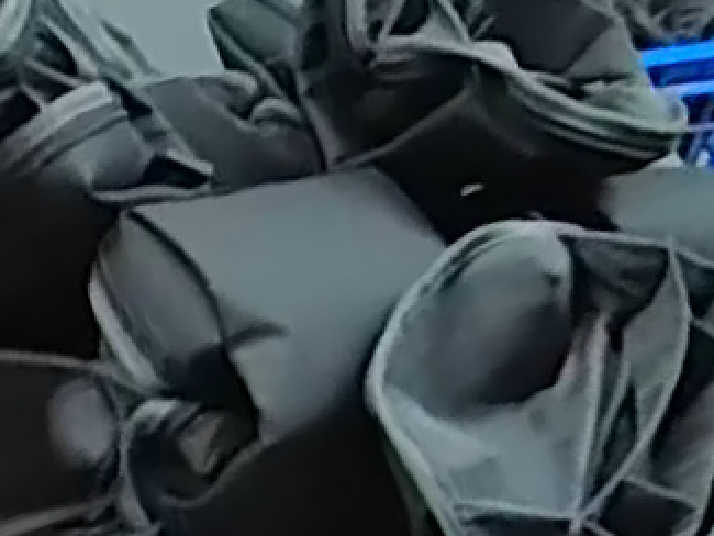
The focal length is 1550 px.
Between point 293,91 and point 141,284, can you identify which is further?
point 293,91

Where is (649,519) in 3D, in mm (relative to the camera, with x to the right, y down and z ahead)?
(102, 89, 560)

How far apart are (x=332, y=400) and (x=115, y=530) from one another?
0.15 m

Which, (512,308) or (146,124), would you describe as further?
(146,124)

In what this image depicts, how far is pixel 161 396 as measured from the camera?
1.988ft

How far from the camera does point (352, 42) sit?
734 millimetres

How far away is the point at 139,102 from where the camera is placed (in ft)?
2.31

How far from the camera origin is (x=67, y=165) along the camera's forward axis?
1.980ft

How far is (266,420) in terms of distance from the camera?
575mm

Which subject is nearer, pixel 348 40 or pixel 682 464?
pixel 682 464

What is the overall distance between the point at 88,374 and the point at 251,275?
101mm

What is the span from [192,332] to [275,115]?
197mm

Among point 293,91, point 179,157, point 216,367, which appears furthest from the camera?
point 293,91

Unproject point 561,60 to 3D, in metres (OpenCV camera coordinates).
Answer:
(0.106, -0.108, 0.817)

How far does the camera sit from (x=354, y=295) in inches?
24.42

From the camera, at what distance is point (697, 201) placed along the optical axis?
89.4cm

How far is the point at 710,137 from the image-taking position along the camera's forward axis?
85.95 inches

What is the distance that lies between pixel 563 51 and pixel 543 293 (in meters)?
0.22

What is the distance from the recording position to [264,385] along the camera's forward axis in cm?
57.6

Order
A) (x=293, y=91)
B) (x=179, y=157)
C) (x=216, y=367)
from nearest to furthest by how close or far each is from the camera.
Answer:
(x=216, y=367) < (x=179, y=157) < (x=293, y=91)

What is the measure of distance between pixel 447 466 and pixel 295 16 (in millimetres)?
313

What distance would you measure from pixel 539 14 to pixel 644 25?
119.9 cm

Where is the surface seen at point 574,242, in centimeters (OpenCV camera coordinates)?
(8.8, -1.0, 64.2)
